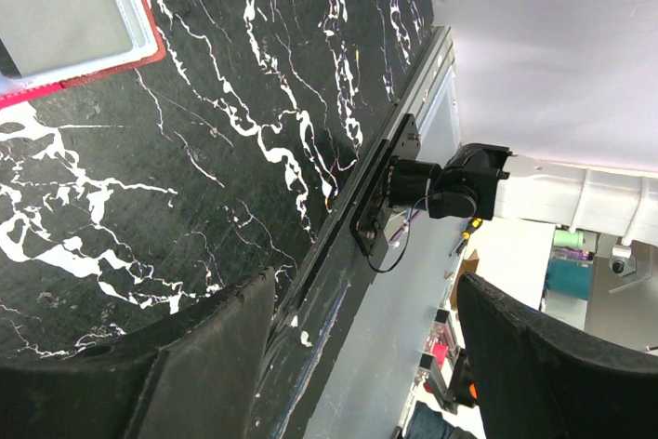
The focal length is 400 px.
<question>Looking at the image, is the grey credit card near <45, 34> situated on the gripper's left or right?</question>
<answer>Left, I think.</answer>
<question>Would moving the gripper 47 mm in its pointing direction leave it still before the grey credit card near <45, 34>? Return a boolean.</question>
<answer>true</answer>
